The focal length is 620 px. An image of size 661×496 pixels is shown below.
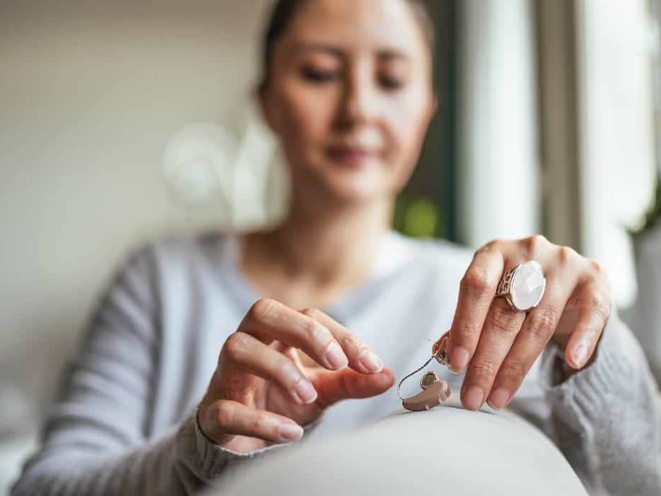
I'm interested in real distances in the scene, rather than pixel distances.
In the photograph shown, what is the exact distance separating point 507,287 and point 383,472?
0.43ft

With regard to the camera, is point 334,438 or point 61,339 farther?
point 61,339

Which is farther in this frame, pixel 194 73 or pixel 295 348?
pixel 194 73

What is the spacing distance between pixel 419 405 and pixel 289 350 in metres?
0.07

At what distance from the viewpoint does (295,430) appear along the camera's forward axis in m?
0.31

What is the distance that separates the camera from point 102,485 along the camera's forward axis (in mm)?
478

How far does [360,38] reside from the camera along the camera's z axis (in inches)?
26.5

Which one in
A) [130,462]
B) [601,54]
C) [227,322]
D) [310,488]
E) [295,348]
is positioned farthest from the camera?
[601,54]

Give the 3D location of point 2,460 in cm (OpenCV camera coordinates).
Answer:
(-88, 57, 170)

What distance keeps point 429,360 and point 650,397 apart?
0.16 metres

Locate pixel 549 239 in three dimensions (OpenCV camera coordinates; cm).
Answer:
(12, 0, 34)

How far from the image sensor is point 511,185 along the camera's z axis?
145 cm

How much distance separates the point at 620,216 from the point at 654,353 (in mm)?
349

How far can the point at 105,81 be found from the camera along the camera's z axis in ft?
8.28

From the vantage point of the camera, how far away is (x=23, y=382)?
2.33 m

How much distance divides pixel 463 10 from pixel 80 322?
1.82 metres

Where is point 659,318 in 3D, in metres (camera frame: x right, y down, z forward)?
(0.34, 0.07, 0.64)

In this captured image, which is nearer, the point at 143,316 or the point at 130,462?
the point at 130,462

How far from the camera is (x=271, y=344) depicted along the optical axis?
330 mm

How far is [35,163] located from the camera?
250 centimetres

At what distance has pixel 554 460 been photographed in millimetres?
297

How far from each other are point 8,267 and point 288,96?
2131 millimetres

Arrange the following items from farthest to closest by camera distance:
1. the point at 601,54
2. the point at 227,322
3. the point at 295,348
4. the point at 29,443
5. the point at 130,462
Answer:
the point at 29,443 → the point at 601,54 → the point at 227,322 → the point at 130,462 → the point at 295,348
